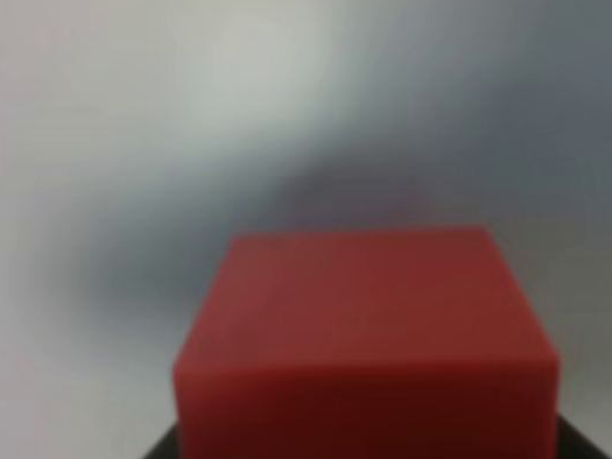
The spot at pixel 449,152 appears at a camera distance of 11.9 centimetres.
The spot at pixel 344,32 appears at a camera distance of 11.6 centimetres.
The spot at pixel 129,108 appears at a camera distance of 12.7 centimetres.
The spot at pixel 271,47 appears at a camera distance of 11.9 centimetres.
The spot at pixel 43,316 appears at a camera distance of 14.6 centimetres.
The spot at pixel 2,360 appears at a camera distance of 15.2 centimetres.
